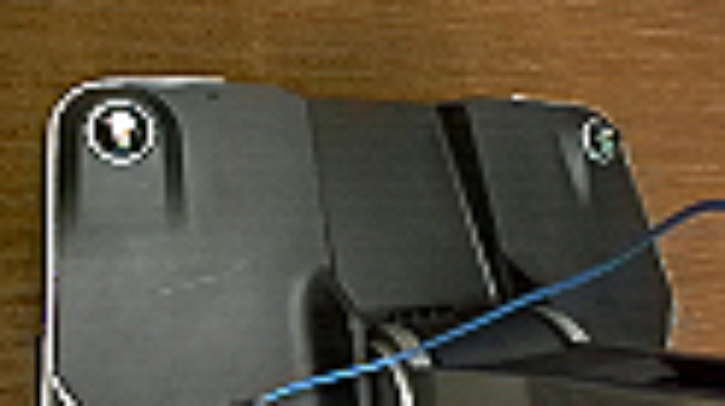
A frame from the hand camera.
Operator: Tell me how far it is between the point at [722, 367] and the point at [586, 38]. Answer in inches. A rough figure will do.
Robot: approximately 39 in
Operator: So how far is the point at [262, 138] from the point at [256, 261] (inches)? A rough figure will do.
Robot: approximately 5 in
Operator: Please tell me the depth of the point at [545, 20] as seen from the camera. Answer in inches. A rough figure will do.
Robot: approximately 43 in
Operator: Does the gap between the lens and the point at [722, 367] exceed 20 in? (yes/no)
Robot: no
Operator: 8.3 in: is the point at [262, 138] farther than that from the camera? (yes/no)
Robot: yes
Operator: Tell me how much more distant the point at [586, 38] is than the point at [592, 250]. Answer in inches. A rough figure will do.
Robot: approximately 21 in
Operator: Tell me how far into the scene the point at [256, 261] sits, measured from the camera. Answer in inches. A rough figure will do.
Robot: approximately 18 in
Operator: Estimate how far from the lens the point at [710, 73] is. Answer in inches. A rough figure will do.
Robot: approximately 48 in
